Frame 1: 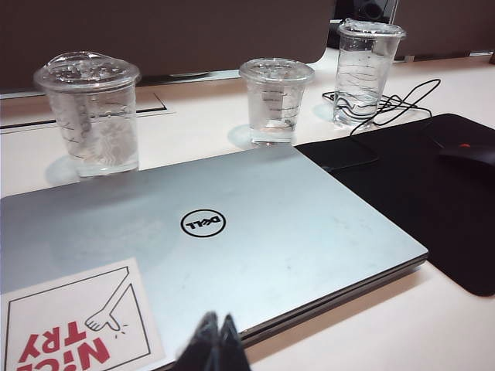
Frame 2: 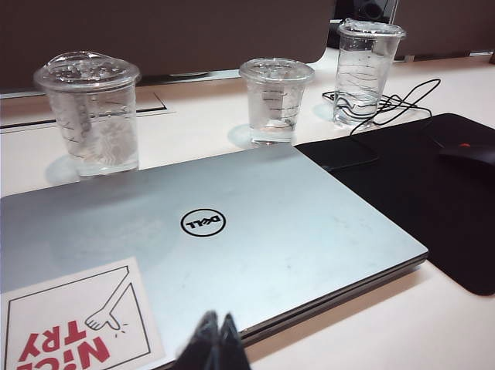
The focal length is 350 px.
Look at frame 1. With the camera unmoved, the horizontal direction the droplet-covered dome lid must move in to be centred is right.
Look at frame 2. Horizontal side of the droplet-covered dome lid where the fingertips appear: right
